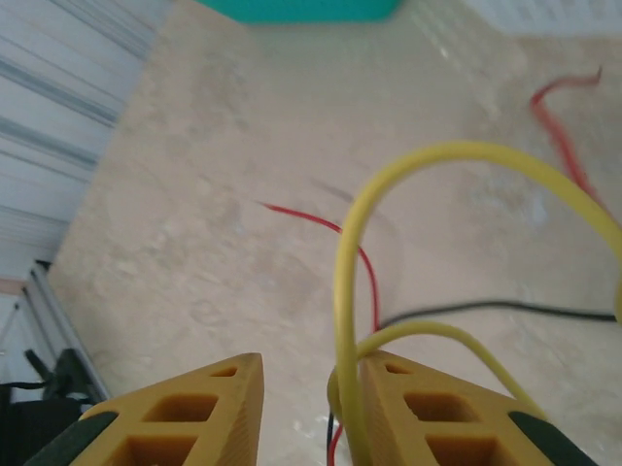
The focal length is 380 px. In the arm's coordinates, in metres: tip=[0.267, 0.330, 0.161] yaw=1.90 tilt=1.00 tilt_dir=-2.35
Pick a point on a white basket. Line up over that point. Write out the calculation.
White basket: pixel (567, 18)
Going straight down, the gripper lands at: (465, 377)
Offset right in the image ~ 0.085 m
Offset up in the image ~ 0.180 m
Image right, in the arm's axes = (cos(yaw), sin(yaw)) = (cos(1.90), sin(1.90)) = (-0.323, 0.946)
Image up, in the arm's axes = (-sin(yaw), cos(yaw)) = (-0.946, -0.323)
Move = offset right * image right + offset up * image up = 0.085 * (-0.323, 0.946) + 0.180 * (-0.946, -0.323) = (-0.198, 0.022) m
Goal = tip + move = (0.267, 0.330) + (-0.198, 0.022) = (0.069, 0.352) m
Distance to move = sqrt((-0.198)**2 + 0.022**2) = 0.199 m
Lined up before the move (within 0.02 m)? 0.199 >= 0.02, so no
